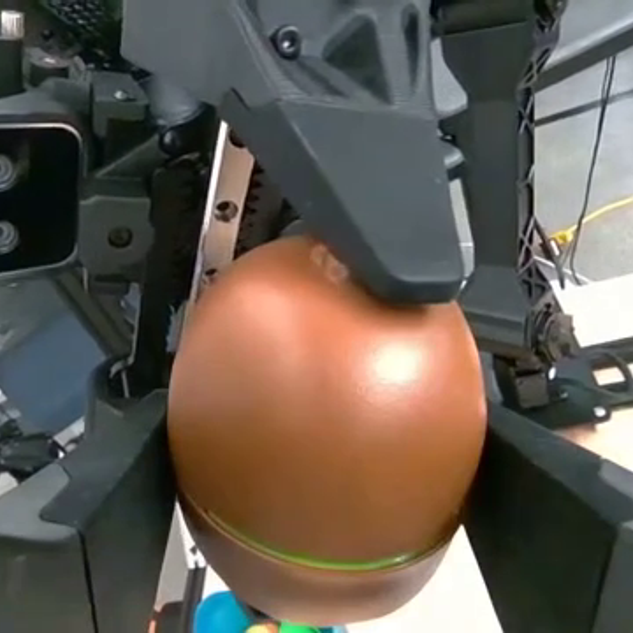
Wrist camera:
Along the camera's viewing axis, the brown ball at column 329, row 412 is 7.3 centimeters out.
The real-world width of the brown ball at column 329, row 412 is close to 4.6 centimeters.
